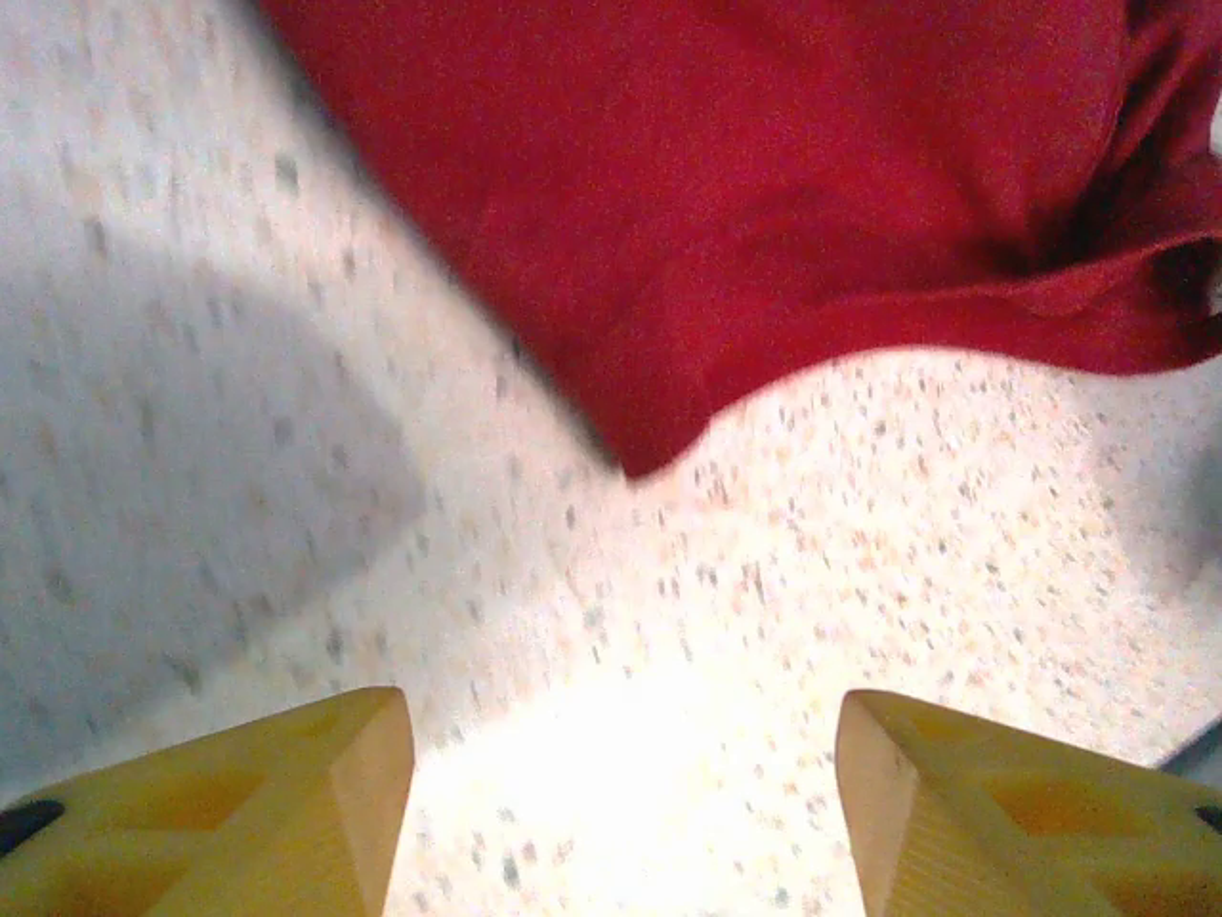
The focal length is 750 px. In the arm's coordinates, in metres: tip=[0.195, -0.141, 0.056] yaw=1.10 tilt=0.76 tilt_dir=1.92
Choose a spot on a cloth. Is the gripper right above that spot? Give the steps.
Cloth: pixel (707, 199)
Where the gripper would land: (488, 664)
Offset right in the picture ≈ 0.040 m
Offset up in the picture ≈ 0.087 m
Picture right, in the arm's axes = (cos(yaw), sin(yaw)) = (cos(1.10), sin(1.10)) = (0.454, 0.891)
Picture up, in the arm's axes = (-sin(yaw), cos(yaw)) = (-0.891, 0.454)
Move = offset right · picture right + offset up · picture up = 0.040 · (0.454, 0.891) + 0.087 · (-0.891, 0.454) = (-0.059, 0.075) m
New position = tip + move = (0.195, -0.141) + (-0.059, 0.075) = (0.136, -0.066) m
Distance to move = √((-0.059)² + 0.075²) = 0.095 m
Lined up (within 0.02 m)? 0.095 ≥ 0.02, so no
